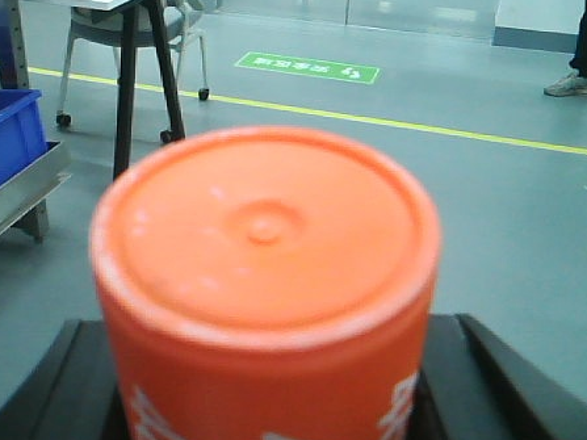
How far off is point [20, 361] from whoever took this picture? [m] About 1.51 meters.
How far into the scene is the orange capacitor near [268, 323], counting from the camera? [m] About 0.07 meters.
checking depth order, point [32, 101] or point [100, 398] nearer the camera? Point [100, 398].
